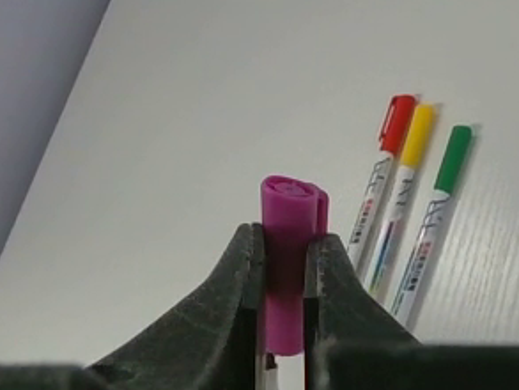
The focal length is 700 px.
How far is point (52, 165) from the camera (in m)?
0.754
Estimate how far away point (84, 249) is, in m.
0.644
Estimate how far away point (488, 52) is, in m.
0.436
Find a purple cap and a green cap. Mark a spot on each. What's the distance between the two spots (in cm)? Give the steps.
Purple cap: at (294, 208), depth: about 13.9 cm
Green cap: at (459, 142), depth: about 41.3 cm
Offset across the image: about 8.8 cm
Depth offset = 41.3 - 13.9 = 27.4 cm
Straight-line distance = sqrt(offset across the image^2 + depth offset^2) = sqrt(8.8^2 + 27.4^2) = 28.8 cm
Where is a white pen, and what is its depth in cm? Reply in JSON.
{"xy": [392, 133], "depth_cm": 44.8}
